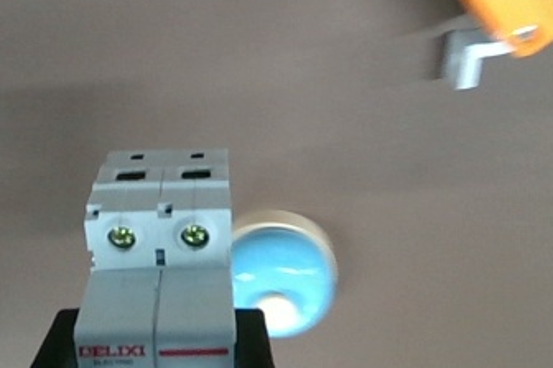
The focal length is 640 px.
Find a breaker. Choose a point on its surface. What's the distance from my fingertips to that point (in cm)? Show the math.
Where the fingertips would meet: pixel (159, 342), depth ≈ 16.4 cm
Breaker: pixel (155, 334), depth ≈ 14.1 cm
Ahead = object depth - fingertip depth = 14.1 - 16.4 = -2.3 cm
Right of the fingertips ≈ 0.1 cm
Down from the fingertips ≈ -1.0 cm
Straight-line distance = √(ahead² + right² + down²) = √((-2.3)² + 0.1² + (-1.0)²) = 2.5 cm
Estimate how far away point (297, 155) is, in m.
0.32
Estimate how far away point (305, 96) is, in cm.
30.9
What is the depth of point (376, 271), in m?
0.34
